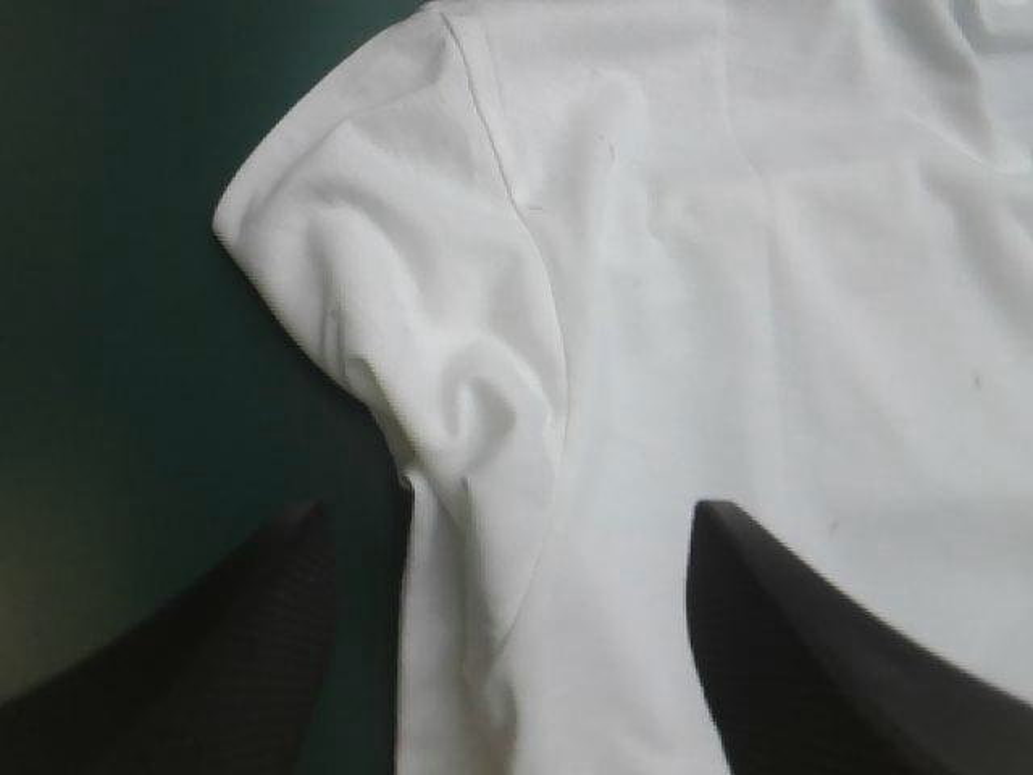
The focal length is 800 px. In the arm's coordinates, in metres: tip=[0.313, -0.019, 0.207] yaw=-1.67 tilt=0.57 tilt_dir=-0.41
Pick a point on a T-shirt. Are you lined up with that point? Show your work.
T-shirt: at (633, 259)
Where the gripper would land: (448, 528)
Gap right in the picture ≈ 0.062 m
Gap up in the picture ≈ 0.082 m
Picture right, in the arm's axes = (cos(yaw), sin(yaw)) = (cos(-1.67), sin(-1.67)) = (-0.099, -0.995)
Picture up, in the arm's axes = (-sin(yaw), cos(yaw)) = (0.995, -0.099)
Move = gap right × picture right + gap up × picture up = 0.062 × (-0.099, -0.995) + 0.082 × (0.995, -0.099) = (0.075, -0.070) m
New position = tip + move = (0.313, -0.019) + (0.075, -0.070) = (0.388, -0.089) m
Distance to move = √(0.075² + (-0.070)²) = 0.103 m
Lined up (within 0.02 m)? 0.103 ≥ 0.02, so no
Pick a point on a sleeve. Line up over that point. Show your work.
Sleeve: at (372, 222)
Where the gripper would land: (448, 528)
Gap right in the picture ≈ -0.021 m
Gap up in the picture ≈ 0.086 m
Picture right, in the arm's axes = (cos(yaw), sin(yaw)) = (cos(-1.67), sin(-1.67)) = (-0.099, -0.995)
Picture up, in the arm's axes = (-sin(yaw), cos(yaw)) = (0.995, -0.099)
Move = gap right × picture right + gap up × picture up = -0.021 × (-0.099, -0.995) + 0.086 × (0.995, -0.099) = (0.088, 0.012) m
New position = tip + move = (0.313, -0.019) + (0.088, 0.012) = (0.401, -0.007) m
Distance to move = √(0.088² + 0.012²) = 0.089 m
Lined up before moving (within 0.02 m)? 0.089 ≥ 0.02, so no
